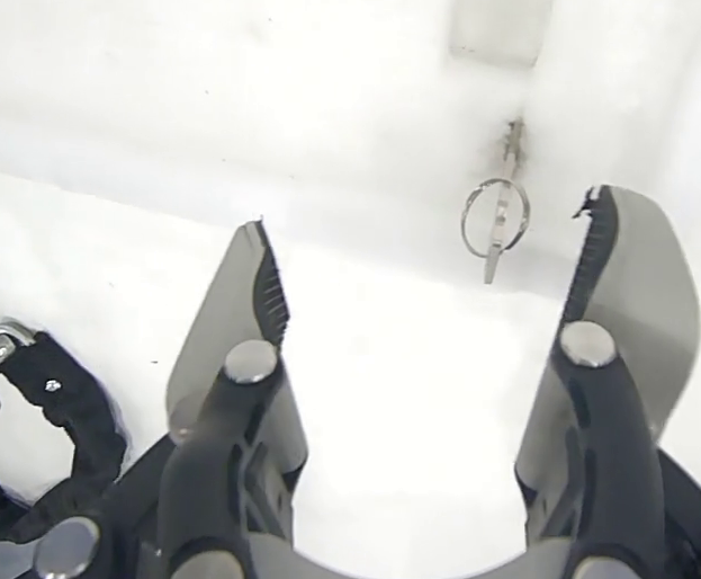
| point (x=593, y=190) camera depth | 12.9 centimetres |
| depth reading for point (x=574, y=534) | 6.5 centimetres |
| closer: point (x=617, y=252) or the small ringed key near (x=499, y=214) | point (x=617, y=252) |
| point (x=0, y=527) camera range | 42.6 centimetres |
| closest to lens, point (x=490, y=578) or point (x=367, y=29) | point (x=490, y=578) |
| point (x=509, y=12) camera distance | 11.5 centimetres |
| distance the small ringed key near (x=499, y=214) to point (x=0, y=527) | 44.7 centimetres |
